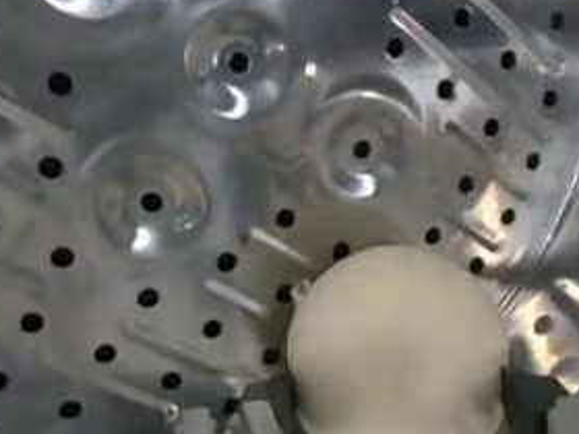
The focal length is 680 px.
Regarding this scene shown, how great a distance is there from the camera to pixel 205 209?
0.23 meters

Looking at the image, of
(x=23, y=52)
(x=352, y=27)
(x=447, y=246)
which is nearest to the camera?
(x=23, y=52)

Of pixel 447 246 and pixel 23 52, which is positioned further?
pixel 447 246

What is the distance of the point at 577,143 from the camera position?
25.3cm

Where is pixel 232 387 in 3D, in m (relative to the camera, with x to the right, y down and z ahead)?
(-0.020, 0.061, 0.245)

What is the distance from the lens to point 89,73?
205 millimetres

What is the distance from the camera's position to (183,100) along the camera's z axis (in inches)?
8.46

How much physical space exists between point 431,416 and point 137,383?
0.10 meters

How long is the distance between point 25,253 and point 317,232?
9.2cm

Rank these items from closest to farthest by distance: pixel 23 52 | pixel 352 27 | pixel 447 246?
pixel 23 52 → pixel 352 27 → pixel 447 246

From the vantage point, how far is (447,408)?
22.0cm

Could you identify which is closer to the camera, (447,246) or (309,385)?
(309,385)

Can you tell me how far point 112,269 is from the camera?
0.733ft

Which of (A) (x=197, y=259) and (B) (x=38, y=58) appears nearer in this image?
(B) (x=38, y=58)

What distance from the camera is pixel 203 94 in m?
0.22

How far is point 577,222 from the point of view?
25.0 centimetres

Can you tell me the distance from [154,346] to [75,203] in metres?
0.05

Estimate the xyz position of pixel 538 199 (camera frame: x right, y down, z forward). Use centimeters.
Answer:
(9.7, -0.7, 25.5)

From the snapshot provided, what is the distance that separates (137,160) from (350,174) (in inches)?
2.77

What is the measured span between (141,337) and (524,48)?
0.550 feet

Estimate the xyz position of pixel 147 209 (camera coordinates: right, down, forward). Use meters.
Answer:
(-0.044, -0.002, 0.222)

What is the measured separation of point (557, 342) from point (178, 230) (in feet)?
0.48

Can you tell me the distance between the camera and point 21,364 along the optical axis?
8.79 inches
